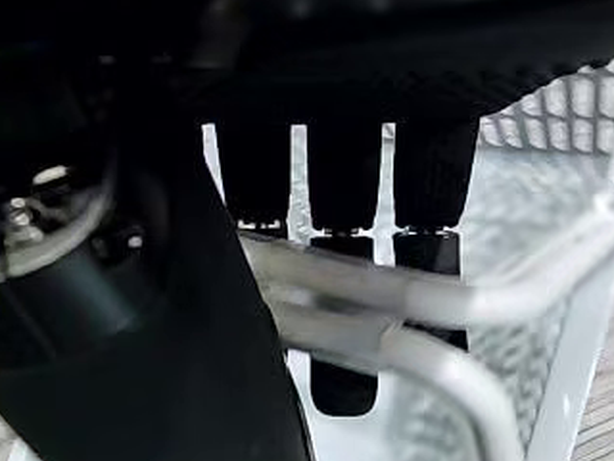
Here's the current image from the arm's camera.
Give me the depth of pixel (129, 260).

It's about 5.4 centimetres away.

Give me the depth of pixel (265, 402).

It's about 7.2 centimetres away.

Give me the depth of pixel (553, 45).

It's about 5.9 centimetres away.

